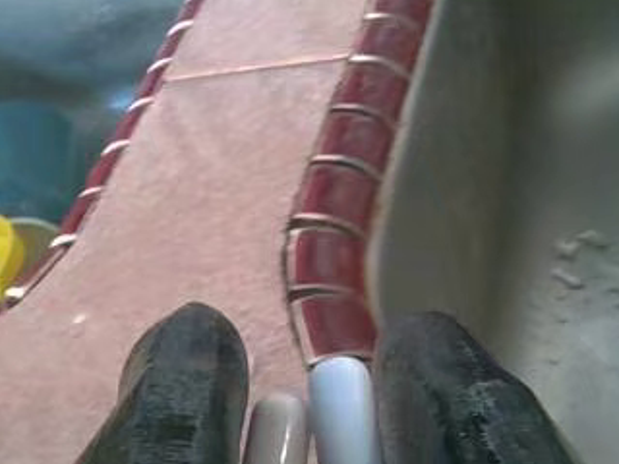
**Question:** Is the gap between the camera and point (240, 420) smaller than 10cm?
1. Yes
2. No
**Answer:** 1

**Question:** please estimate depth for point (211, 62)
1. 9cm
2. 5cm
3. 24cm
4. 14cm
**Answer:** 3

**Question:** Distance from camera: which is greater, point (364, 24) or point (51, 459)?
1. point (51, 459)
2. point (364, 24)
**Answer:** 2

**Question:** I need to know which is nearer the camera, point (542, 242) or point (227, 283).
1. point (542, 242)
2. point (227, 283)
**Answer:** 2

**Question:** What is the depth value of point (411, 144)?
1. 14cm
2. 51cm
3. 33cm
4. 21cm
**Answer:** 4

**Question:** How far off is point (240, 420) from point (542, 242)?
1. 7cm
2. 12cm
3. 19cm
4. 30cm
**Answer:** 4

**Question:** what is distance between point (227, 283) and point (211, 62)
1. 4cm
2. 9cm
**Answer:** 2

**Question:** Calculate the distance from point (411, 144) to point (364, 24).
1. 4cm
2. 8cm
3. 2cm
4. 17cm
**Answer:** 1

